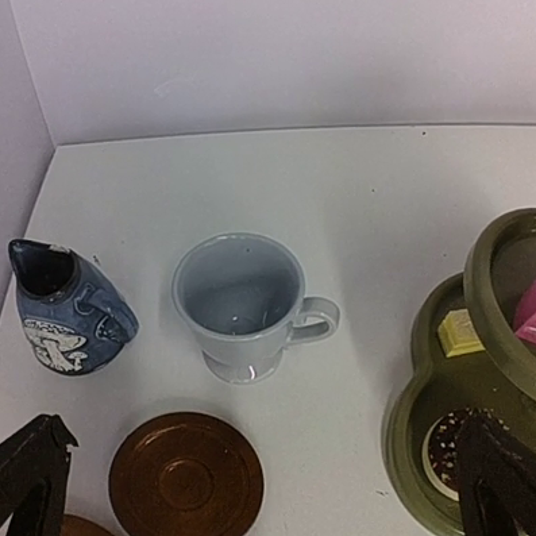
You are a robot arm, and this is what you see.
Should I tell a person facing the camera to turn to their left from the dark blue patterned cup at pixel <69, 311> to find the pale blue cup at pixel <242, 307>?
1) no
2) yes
2
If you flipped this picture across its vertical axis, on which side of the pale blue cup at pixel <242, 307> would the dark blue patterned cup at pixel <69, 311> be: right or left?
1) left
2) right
2
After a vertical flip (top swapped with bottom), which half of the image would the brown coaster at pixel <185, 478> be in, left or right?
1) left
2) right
1
